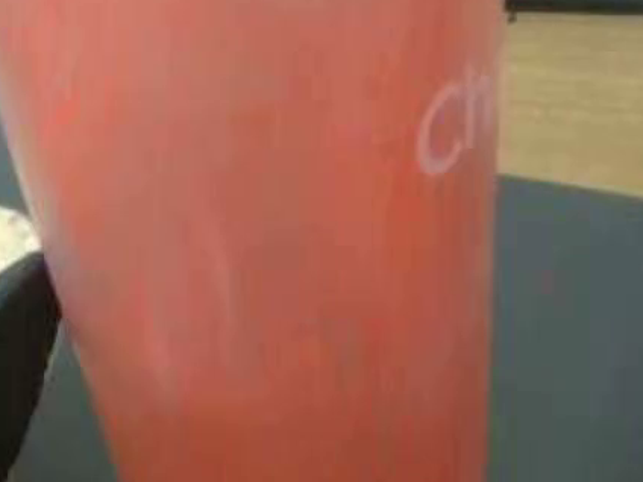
Operator: How far does the camera sit from the cup at x=254, y=215?
Robot: 8.0 cm
Operator: The spot at x=604, y=164 — depth?
Robot: 32.3 cm
Operator: Pick the farther one: the spot at x=84, y=20 or the spot at x=586, y=100.
Robot: the spot at x=586, y=100
Operator: Based on this photo, what's the distance between the spot at x=586, y=100 and the spot at x=288, y=152?
Robot: 32.2 cm
Operator: how far behind the spot at x=88, y=135, depth-wise, is the spot at x=542, y=44?
Robot: 34.1 cm
